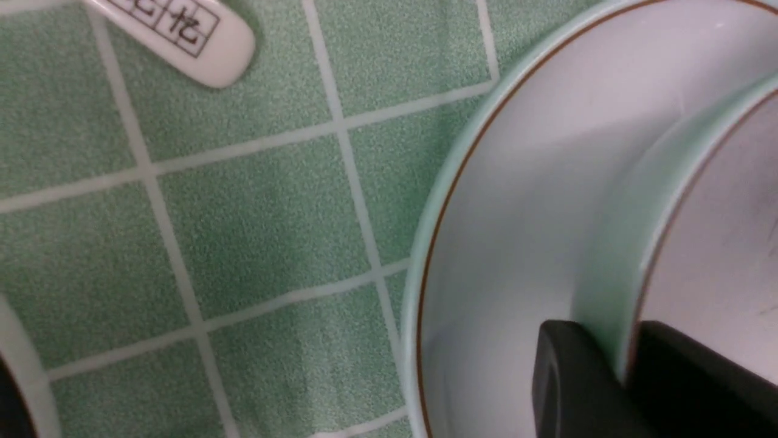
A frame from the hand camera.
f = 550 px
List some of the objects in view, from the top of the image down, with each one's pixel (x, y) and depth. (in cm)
- white chopstick rest: [206, 41]; 11.4 cm
- white bowl: [507, 222]; 13.4 cm

